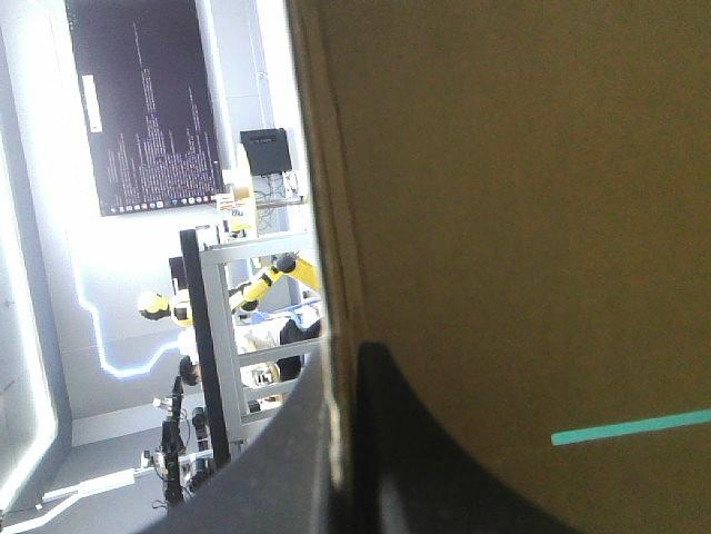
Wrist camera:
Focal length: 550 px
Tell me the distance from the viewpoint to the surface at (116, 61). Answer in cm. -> 446.9
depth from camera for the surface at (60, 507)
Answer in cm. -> 227.2
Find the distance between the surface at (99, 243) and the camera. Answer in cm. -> 459.3
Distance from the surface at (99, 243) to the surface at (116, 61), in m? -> 1.481
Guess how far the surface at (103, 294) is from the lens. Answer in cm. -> 464.0
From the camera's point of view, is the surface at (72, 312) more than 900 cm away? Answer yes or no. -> No
